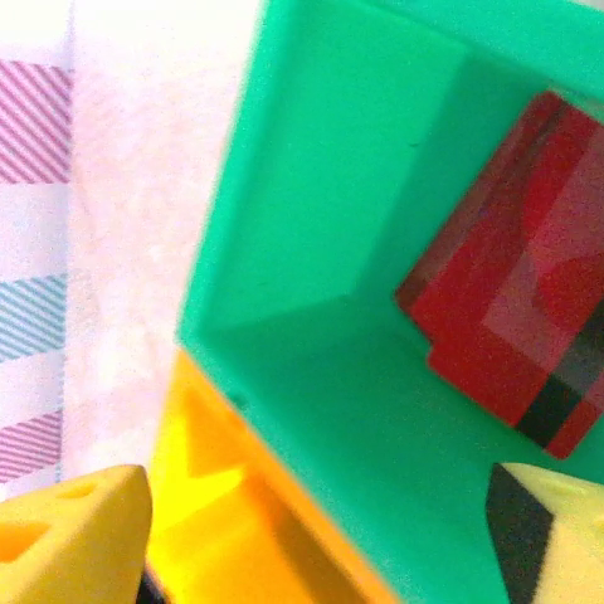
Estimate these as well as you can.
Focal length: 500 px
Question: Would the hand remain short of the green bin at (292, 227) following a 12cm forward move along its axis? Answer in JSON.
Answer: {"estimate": false}

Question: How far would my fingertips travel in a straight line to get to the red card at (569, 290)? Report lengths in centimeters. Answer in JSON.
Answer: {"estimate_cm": 9.8}

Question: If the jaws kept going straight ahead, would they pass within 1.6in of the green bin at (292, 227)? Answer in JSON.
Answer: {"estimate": true}

